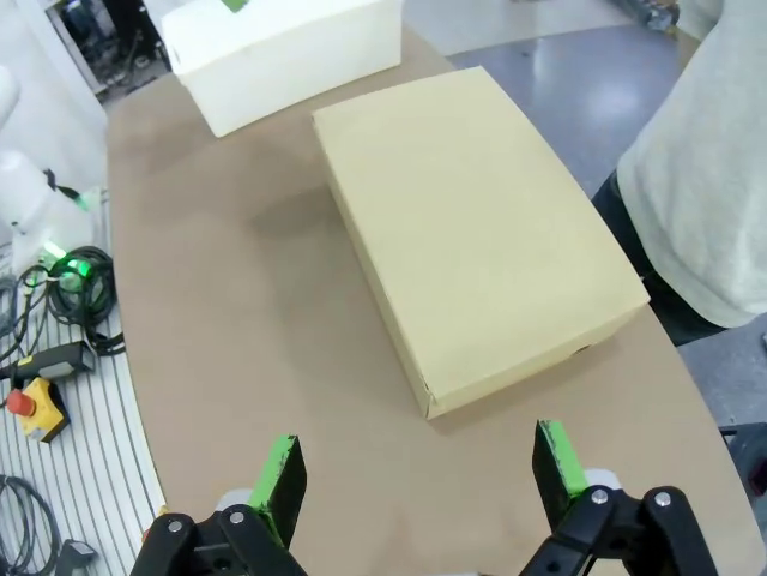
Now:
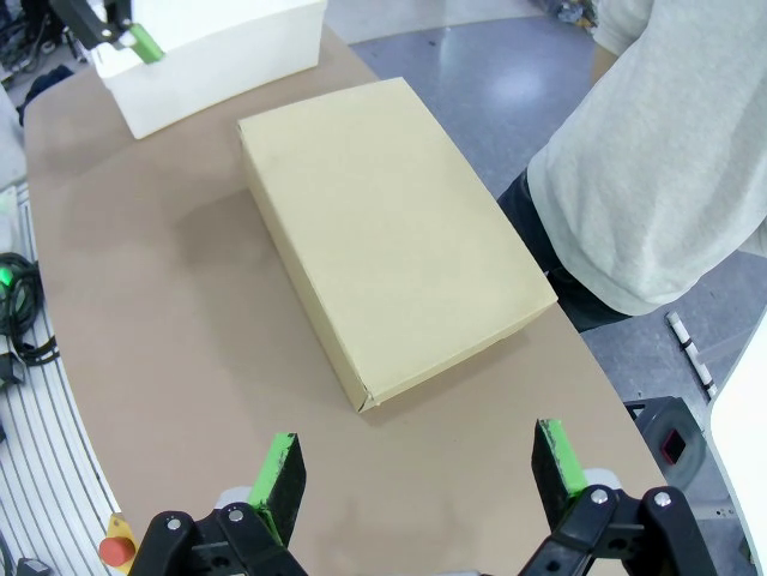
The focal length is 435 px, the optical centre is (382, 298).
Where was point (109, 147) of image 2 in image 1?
[189, 145]
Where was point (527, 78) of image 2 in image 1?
[622, 88]
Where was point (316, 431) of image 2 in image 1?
[379, 437]
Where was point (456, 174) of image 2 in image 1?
[538, 164]
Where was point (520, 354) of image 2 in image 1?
[609, 365]
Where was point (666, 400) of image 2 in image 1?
[758, 426]
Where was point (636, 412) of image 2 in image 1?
[728, 438]
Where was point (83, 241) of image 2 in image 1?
[158, 234]
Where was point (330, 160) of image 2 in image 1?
[404, 149]
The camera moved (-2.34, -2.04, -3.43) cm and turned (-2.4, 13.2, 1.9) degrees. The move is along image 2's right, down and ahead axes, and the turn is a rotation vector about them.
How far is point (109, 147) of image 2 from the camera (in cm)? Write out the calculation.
In image 1: (189, 145)
Lens distortion: too large to triangulate
Depth ≈ 55.7 cm
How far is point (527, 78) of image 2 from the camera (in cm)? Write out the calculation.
In image 1: (622, 88)
Lens distortion: too large to triangulate
Depth ≈ 222.9 cm
